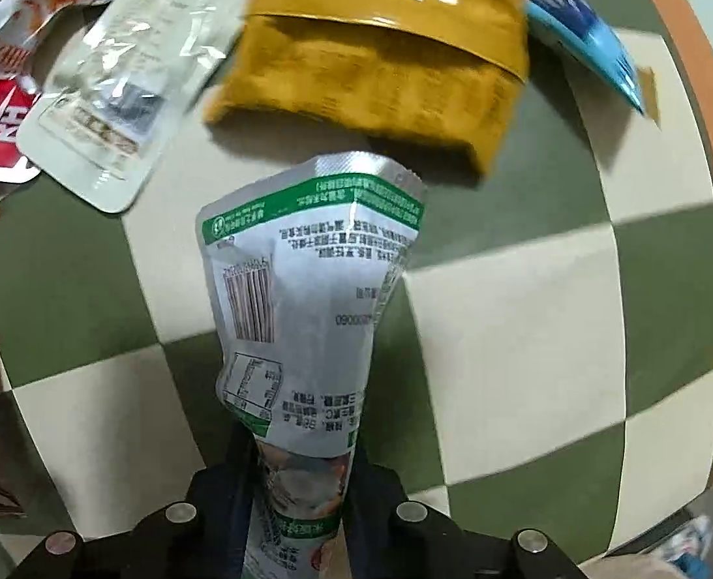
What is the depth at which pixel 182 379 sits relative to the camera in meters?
0.105

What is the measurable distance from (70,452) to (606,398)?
186 mm

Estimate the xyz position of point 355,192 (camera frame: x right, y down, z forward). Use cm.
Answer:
(0.0, -1.7, 6.9)

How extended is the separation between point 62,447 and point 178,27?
0.145m

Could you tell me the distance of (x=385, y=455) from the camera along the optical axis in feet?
0.366

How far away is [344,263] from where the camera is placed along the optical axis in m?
0.071

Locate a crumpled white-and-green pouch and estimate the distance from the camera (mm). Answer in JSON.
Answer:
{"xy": [303, 306], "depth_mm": 74}

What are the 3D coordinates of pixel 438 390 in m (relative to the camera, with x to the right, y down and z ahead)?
(0.024, 0.028, 0.109)

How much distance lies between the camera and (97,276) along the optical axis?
0.100m

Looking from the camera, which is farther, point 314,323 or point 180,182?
point 180,182

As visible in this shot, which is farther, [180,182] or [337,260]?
[180,182]

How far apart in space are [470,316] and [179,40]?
115 millimetres

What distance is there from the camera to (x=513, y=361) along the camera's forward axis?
0.359ft

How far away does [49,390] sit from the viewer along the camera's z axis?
103mm

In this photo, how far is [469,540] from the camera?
0.070 metres

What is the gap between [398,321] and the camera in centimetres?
10.7
